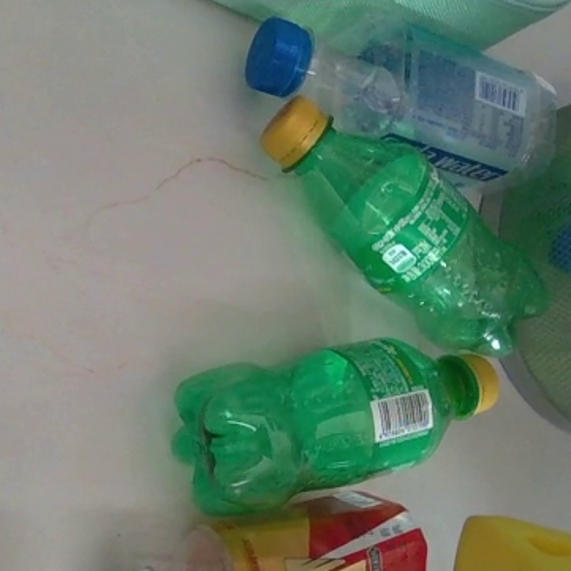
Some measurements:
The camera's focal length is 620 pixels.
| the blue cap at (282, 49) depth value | 27.3 centimeters. |
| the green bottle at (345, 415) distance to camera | 24.9 centimeters. |
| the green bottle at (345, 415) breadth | 5.6 centimeters. |
